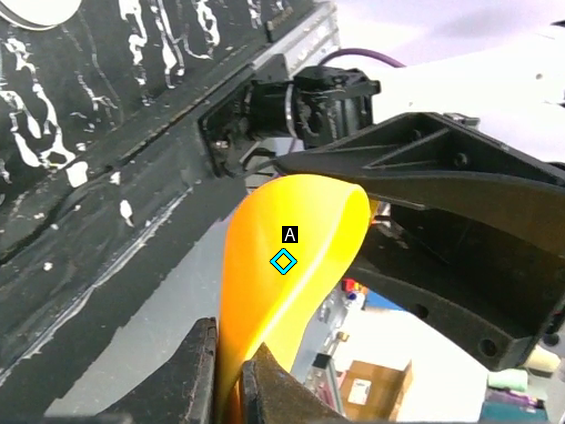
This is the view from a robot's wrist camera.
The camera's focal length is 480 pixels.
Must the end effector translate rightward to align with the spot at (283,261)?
Yes

